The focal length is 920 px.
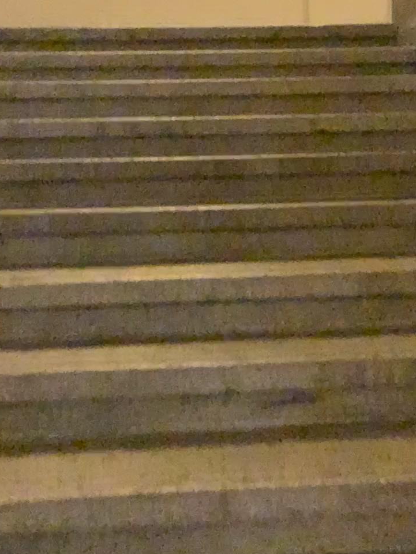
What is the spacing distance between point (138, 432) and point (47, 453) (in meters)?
0.19

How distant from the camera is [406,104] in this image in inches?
142

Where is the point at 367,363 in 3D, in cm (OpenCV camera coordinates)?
(36, 19, 205)

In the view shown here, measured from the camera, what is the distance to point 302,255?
256 centimetres

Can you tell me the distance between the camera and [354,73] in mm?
3876

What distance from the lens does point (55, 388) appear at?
1947 millimetres

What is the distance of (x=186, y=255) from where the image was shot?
2537 millimetres

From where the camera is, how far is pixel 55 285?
93.0 inches

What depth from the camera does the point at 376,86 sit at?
12.3 feet

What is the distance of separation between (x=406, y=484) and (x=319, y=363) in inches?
17.2

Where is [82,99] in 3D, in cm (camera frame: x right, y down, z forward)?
(-48, -68, 355)

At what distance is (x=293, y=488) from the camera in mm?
1665

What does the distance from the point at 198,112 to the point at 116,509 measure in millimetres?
2123

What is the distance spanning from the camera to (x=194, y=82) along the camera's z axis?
3.75 meters

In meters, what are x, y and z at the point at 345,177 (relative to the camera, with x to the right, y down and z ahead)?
(0.45, -0.33, 3.03)
